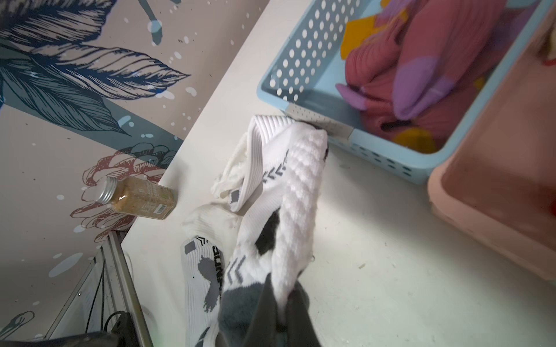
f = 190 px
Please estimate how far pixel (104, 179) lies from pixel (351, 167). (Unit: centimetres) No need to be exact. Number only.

38

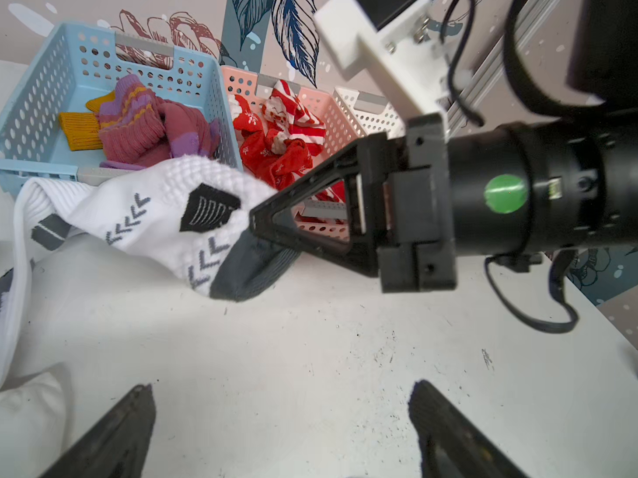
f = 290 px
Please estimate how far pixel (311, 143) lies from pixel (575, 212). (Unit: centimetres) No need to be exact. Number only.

45

